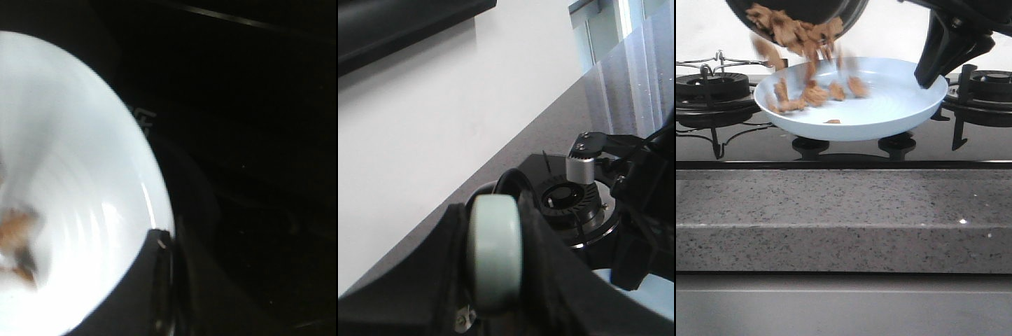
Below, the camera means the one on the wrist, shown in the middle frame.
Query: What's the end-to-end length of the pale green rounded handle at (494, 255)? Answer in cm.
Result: About 3.4 cm.
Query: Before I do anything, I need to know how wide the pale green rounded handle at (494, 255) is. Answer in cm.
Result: I'd estimate 1.5 cm.
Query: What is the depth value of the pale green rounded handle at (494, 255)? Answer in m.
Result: Looks like 0.089 m.
